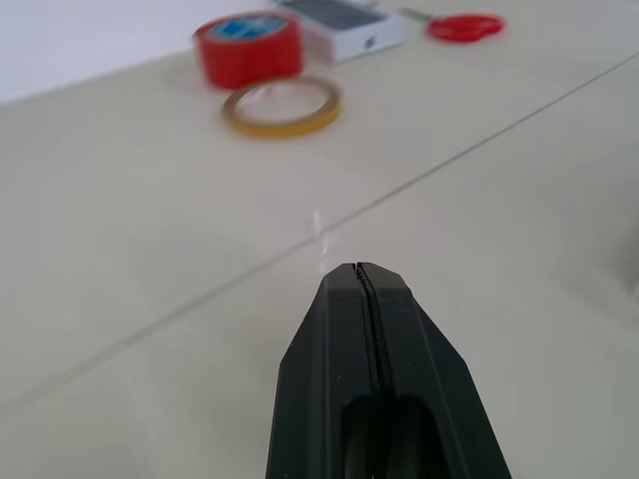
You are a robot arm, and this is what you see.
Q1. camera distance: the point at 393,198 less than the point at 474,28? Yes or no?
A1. Yes.

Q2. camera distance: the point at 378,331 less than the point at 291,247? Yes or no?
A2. Yes.

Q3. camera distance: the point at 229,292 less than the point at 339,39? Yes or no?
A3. Yes.

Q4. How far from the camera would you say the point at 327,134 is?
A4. 33 centimetres.

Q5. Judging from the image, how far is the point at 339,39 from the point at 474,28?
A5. 16 centimetres.

